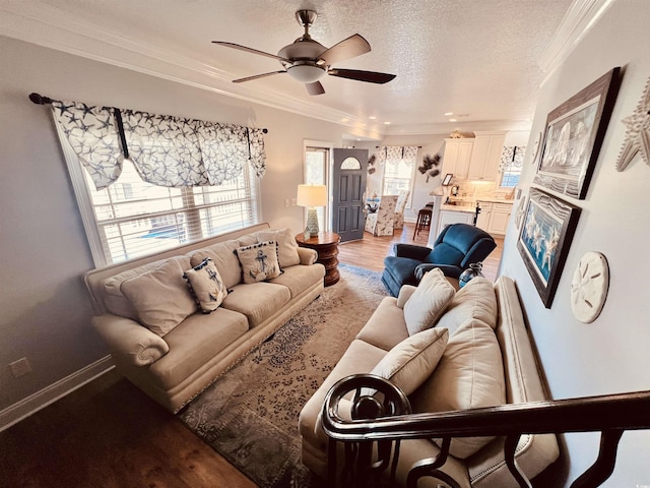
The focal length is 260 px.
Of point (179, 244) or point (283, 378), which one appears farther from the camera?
point (179, 244)

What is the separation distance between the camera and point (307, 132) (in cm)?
431

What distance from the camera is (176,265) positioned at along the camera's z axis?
229 centimetres

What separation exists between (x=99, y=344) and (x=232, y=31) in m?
2.78

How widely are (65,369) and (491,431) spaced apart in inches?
116

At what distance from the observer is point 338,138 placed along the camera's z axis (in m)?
5.26

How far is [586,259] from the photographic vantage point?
3.05 ft

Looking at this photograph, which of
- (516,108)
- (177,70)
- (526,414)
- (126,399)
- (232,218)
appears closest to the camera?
(526,414)

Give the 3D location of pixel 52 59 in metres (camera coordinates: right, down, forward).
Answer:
(-1.89, -1.28, 1.78)

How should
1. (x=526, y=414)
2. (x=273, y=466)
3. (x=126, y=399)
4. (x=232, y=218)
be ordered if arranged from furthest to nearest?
(x=232, y=218) → (x=126, y=399) → (x=273, y=466) → (x=526, y=414)

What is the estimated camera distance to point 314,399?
145cm

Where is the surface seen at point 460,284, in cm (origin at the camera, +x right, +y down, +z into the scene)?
(137, 40, 259)

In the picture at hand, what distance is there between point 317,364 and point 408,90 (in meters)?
3.44

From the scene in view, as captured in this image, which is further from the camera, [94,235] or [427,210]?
[427,210]

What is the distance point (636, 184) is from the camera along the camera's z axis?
0.76 metres

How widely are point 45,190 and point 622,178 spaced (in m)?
3.15

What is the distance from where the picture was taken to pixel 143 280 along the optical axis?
6.57ft

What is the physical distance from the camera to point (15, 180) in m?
1.72

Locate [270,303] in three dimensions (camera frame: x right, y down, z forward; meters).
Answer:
(-0.53, 0.58, 2.54)

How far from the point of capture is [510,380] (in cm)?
112

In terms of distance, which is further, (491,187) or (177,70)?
(491,187)

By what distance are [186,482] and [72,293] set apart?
5.49 feet

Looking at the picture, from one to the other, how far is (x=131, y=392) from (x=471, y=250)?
3.44 metres
